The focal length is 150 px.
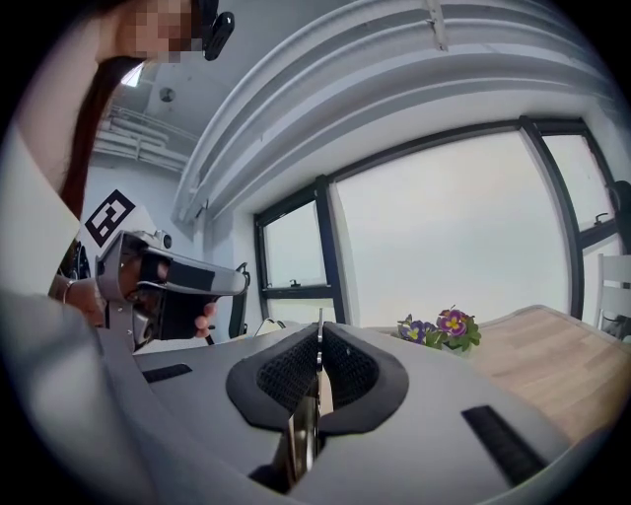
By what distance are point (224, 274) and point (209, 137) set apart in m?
1.178

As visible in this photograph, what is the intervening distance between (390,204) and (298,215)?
0.778 meters

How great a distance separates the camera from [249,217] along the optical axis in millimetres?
1558

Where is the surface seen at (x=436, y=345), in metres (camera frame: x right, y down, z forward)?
(0.247, 0.204, 0.235)

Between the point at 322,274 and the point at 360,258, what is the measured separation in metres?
0.323

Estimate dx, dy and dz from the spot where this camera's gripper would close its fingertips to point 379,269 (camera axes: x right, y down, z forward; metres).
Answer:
(0.403, 0.079, 0.847)

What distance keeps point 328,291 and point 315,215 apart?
61.8 cm

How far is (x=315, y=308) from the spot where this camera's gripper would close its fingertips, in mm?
1150

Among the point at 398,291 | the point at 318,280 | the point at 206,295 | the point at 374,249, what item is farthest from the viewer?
the point at 318,280

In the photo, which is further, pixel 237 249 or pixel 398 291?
pixel 237 249

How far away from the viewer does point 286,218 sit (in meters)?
1.393

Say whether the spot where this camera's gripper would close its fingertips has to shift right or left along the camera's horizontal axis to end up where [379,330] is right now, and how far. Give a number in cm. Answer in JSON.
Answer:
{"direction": "right", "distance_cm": 26.5}

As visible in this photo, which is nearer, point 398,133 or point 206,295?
point 206,295

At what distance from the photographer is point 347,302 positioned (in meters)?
1.016

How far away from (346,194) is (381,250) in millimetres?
501

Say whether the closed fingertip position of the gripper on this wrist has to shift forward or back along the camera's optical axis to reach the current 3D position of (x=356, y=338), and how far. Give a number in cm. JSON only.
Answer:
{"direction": "back", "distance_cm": 2.8}

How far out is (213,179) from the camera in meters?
1.129

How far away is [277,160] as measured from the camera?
42.09 inches

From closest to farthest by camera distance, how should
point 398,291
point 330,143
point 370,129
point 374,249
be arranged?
1. point 370,129
2. point 330,143
3. point 398,291
4. point 374,249

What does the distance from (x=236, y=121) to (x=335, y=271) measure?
124.9 cm

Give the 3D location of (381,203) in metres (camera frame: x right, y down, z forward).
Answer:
(0.421, -0.321, 0.958)

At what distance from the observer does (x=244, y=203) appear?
52.93 inches

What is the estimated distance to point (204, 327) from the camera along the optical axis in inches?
5.12

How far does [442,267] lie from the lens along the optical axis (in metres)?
0.729

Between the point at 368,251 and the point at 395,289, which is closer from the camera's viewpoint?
the point at 395,289

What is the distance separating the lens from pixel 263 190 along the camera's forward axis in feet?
3.941

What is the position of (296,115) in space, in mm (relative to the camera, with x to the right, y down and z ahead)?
(-153, -863, 755)
